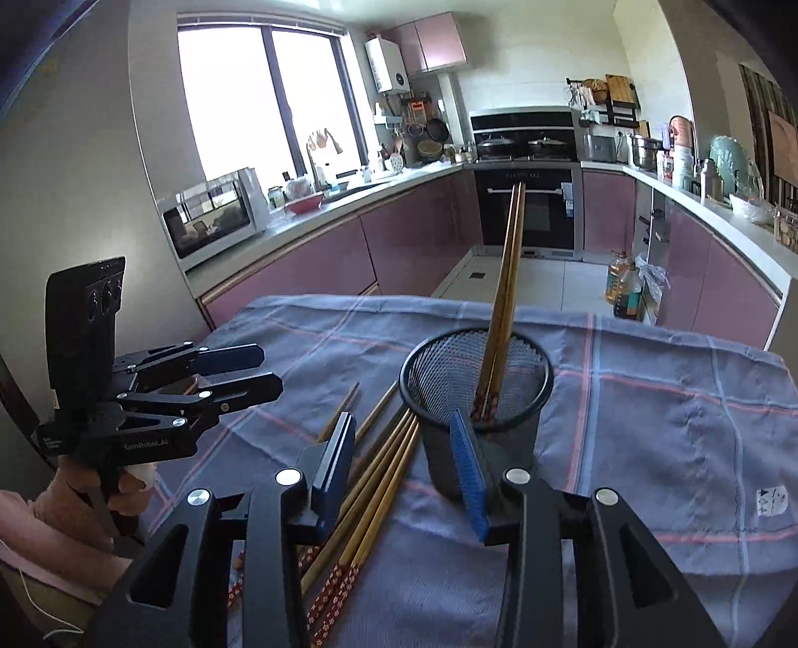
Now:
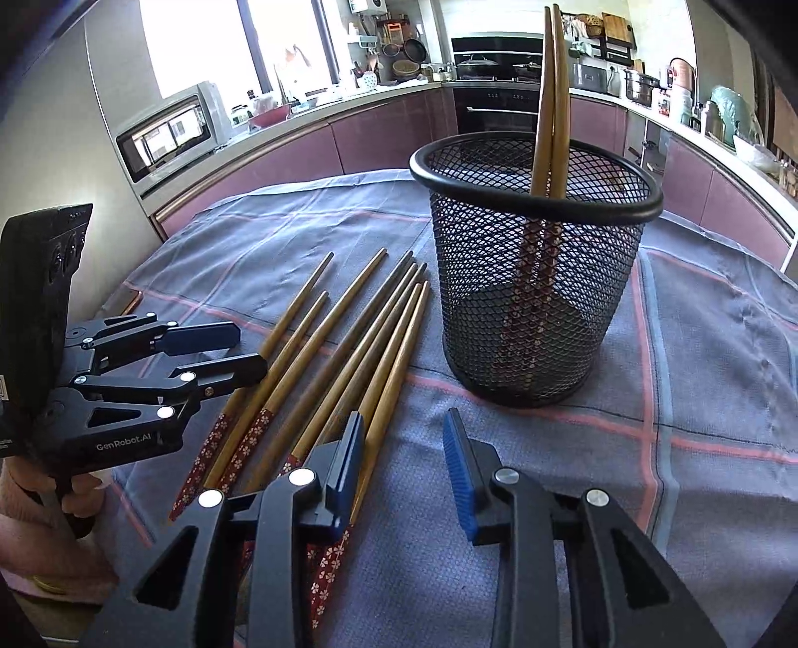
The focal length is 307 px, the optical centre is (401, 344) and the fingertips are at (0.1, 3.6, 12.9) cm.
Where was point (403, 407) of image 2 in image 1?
[398, 500]
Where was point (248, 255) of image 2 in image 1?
[292, 371]
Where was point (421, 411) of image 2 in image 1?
[409, 503]
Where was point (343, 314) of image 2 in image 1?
[365, 435]
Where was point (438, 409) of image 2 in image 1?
[420, 503]
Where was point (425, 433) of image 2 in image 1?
[410, 516]
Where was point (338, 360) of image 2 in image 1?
[359, 470]
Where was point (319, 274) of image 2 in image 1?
[348, 400]
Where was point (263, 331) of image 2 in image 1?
[307, 440]
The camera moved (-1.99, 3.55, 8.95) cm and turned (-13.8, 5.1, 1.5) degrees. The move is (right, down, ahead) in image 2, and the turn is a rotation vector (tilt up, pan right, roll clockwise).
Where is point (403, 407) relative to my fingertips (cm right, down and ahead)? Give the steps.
Match in image 1: (398, 500)
Lens distortion: small
Without the rotation = (398, 500) rotated by (13.8, -5.1, -1.5) degrees = (375, 416)
Shift in x = 375 − 403 = -28 px
Pixels from centre = 375 − 401 = -26 px
Depth = (focal length × move right − pixels from centre × move ahead) / shift = (307 × (-1.99) − (-26) × 8.95) / (-28) = (-610.93 − (-232.7)) / (-28) = -378.23 / (-28) = 13.5 cm
Right of the camera = (x − centre x) × depth / focal length = (403 − 401) × 13.5 / 307 = 0.1 cm
Down from the camera = (y − centre y) × depth / focal length = (407 − 344) × 13.5 / 307 = 2.8 cm
Offset = (right, down, depth) − fingertips = (0.1, 2.8, 13.5) − (0.1, 3.6, 12.9) = (0.0, -0.8, 0.6) cm
Between the fingers? maybe
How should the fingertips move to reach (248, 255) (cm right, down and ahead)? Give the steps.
Match in image 1: (292, 371)
Lens distortion: too large to triangulate
Depth by eye ≈ 26.2 cm
Right of the camera ≈ -14.8 cm
Down from the camera ≈ -8.7 cm
Offset = (right, down, depth) − fingertips = (-14.8, -8.7, 26.2) − (0.1, 3.6, 12.9) = (-14.9, -12.3, 13.3) cm
Between the fingers? no
